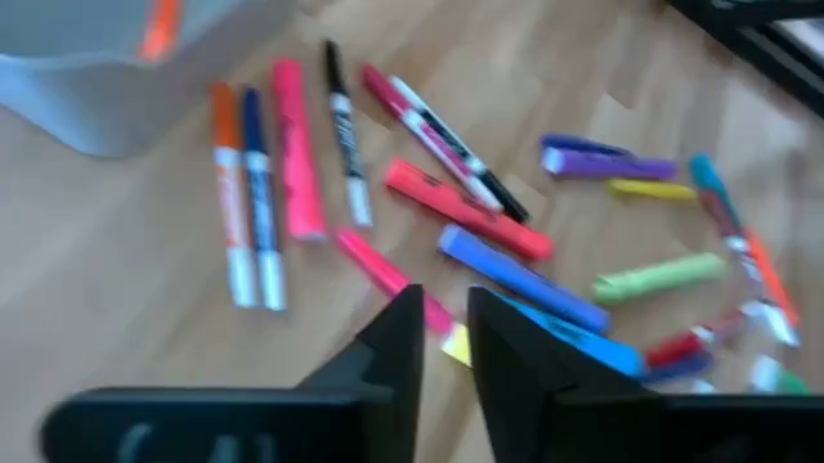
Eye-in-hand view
> Which direction, right or left, must x grow across the image so that the orange marker at 410,180 gets a smaller x than the purple marker at 573,162?
right
> A gripper sweeps horizontally across the image from the left edge to the right edge. Which does it pass first, the orange marker at 410,180 or the blue marker at 259,166?
the blue marker
> Would pulling the purple marker at 573,162 to the right bring it closer to the centre of the photo?
no
> If you had to point to where the blue marker at 259,166 isn't, would you point left or right of centre?
right
> Compared with the left side of the image, does the right side show more or less of the yellow marker at 662,190?
more
> From which side should air be blown at the yellow marker at 662,190 to move it toward the photo's middle, left or right?
right
